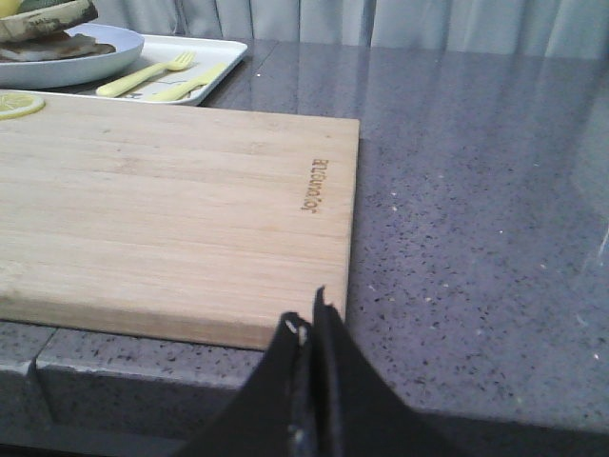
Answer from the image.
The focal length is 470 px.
yellow fork position in the image - (x=147, y=74)
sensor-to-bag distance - not found
the sandwich at (x=48, y=33) ↔ the point at (x=372, y=291) distance - 39 centimetres
the point at (x=402, y=190) z distance from camera - 32 centimetres
